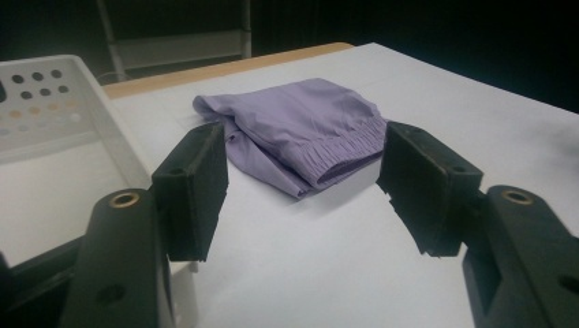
I need the actual distance from pixel 19,152 to pixel 297,291, not the on-screen one.
[1] 1.263 m
[2] 0.620 m
[3] 0.305 m
3
Find the distance between pixel 421,268 and the camera.
[1] 0.226 m
[2] 0.438 m
1
So how far away from us is pixel 549,156 in this picture?
[1] 0.374 m
[2] 0.745 m
[3] 2.961 m
[4] 1.485 m
1
